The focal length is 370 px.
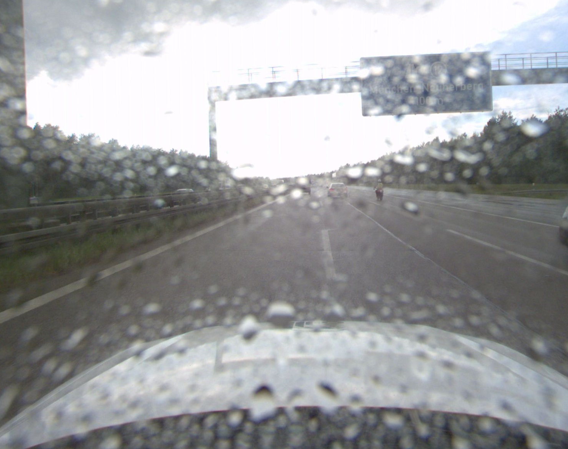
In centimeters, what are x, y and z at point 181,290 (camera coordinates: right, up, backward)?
(-152, -94, -590)

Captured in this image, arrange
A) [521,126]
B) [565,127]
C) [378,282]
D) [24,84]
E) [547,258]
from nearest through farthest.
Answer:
[378,282] → [547,258] → [24,84] → [521,126] → [565,127]

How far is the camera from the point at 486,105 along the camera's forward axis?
20.7 metres

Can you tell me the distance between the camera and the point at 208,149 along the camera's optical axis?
75.9 feet

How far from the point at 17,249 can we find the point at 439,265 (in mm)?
7298

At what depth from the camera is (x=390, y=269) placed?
6626 mm

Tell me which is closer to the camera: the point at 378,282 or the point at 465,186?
the point at 378,282

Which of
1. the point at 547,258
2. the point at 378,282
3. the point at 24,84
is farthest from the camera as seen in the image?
the point at 24,84

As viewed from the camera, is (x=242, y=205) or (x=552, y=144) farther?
(x=552, y=144)

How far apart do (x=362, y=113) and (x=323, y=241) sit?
1418cm

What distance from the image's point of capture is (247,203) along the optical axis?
24.4m

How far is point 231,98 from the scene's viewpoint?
2246cm

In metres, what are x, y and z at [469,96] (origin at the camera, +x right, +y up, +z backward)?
(11.01, 7.47, -20.70)

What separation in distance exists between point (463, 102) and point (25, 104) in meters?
21.0

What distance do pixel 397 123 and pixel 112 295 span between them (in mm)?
19872

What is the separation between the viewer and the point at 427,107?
829 inches

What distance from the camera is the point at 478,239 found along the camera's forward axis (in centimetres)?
946

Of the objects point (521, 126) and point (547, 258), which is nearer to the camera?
point (547, 258)

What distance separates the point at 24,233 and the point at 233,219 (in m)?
9.25

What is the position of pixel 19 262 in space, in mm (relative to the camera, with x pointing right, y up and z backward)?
(-4458, -584, -6782)

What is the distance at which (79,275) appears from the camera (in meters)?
6.98

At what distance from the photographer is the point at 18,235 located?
7213 mm

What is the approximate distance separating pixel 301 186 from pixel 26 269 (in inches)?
1561
